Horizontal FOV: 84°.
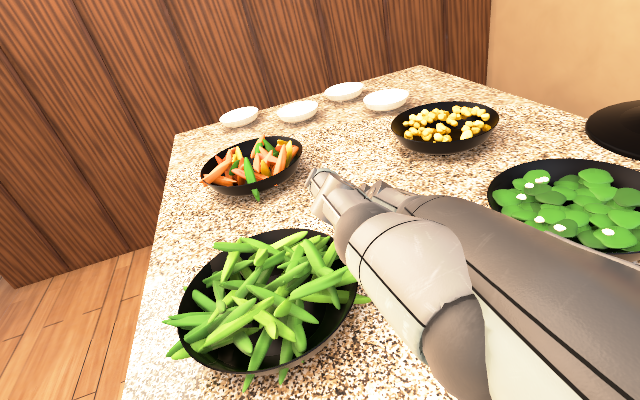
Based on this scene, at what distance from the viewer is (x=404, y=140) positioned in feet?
3.705

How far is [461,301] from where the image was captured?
0.083 m

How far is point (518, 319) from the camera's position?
6.8 centimetres

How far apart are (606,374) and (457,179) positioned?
1.031 meters

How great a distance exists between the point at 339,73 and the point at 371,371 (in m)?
2.256

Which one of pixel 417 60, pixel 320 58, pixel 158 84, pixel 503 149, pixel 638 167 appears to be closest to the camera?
pixel 638 167

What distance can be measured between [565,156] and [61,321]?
279.4 centimetres

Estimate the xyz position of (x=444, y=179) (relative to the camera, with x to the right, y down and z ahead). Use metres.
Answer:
(0.363, -0.060, 1.030)

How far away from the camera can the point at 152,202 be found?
2596 millimetres

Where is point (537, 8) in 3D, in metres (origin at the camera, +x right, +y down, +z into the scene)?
(1.368, -1.204, 2.224)

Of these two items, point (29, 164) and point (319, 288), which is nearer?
point (319, 288)

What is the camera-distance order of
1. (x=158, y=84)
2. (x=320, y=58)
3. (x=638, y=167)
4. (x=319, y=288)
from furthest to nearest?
(x=320, y=58) → (x=158, y=84) → (x=638, y=167) → (x=319, y=288)

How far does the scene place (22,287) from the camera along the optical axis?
2631mm

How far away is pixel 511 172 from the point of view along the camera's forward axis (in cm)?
87.0

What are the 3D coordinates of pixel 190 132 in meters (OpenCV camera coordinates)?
(-0.676, -0.352, 1.846)

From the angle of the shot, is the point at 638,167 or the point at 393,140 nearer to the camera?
the point at 638,167

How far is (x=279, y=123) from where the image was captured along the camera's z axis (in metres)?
1.696

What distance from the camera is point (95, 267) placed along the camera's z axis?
266.2 centimetres

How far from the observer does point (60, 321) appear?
7.368 ft

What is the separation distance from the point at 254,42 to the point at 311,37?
383 mm

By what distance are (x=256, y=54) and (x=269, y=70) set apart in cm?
13.8

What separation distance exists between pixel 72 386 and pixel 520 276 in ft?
7.829
